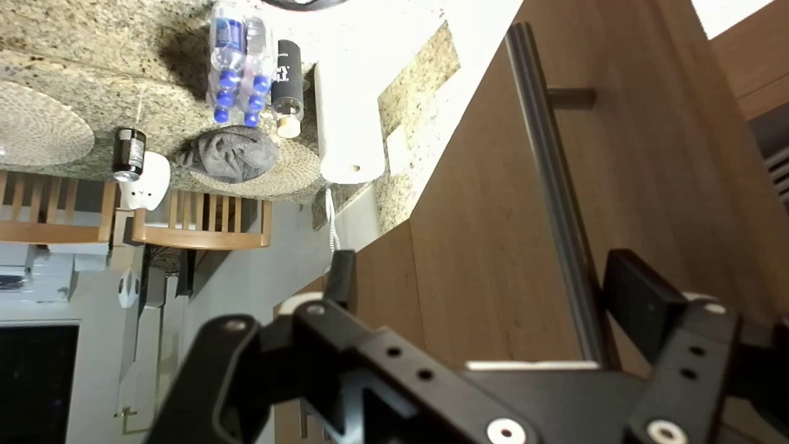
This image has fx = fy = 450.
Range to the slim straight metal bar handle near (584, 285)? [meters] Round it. 0.15 m
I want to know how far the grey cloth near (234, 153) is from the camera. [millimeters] 1158 mm
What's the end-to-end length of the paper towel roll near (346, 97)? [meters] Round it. 0.31 m
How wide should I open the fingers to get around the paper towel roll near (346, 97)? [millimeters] 152 mm
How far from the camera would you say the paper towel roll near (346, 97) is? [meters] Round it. 1.09 m
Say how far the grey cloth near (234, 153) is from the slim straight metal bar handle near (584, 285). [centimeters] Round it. 113 cm
